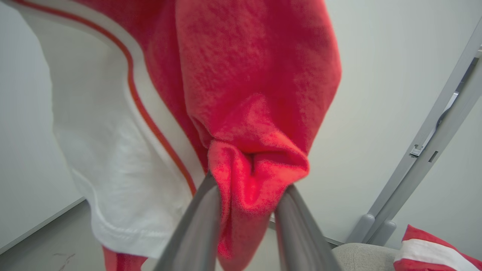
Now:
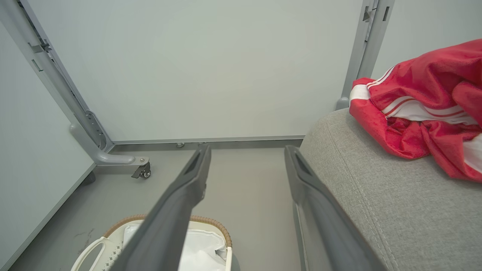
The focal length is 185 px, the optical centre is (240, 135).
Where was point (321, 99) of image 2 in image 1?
[346, 208]
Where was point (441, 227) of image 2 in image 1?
out of view
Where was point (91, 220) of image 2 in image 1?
[76, 242]
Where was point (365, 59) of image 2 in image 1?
[401, 187]
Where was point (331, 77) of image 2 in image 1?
[363, 192]
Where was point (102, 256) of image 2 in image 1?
out of view
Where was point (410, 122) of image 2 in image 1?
out of view
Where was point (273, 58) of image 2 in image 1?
[312, 155]
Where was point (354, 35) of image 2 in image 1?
[396, 164]
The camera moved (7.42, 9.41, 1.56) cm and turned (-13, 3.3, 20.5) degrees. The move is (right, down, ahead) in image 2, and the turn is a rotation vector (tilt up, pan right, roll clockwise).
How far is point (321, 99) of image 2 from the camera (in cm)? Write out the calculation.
Match in image 1: (346, 208)
Lens distortion: small
Without the rotation = (346, 208) rotated by (13, -3.3, -20.5) degrees = (339, 126)
Disparity in y = 126 - 99 = 27 px
Pixels from centre = 126 - 135 = -9 px
Depth = (focal length * move down - pixels from centre * move ahead) / disparity = (185 * 9.41 - (-9) * 1.56) / 27 = (1740.85 - (-14.04)) / 27 = 1754.89 / 27 = 65.0 cm
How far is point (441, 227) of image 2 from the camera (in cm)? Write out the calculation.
Match in image 1: out of view, so can't triangulate
Depth: about 17.0 cm
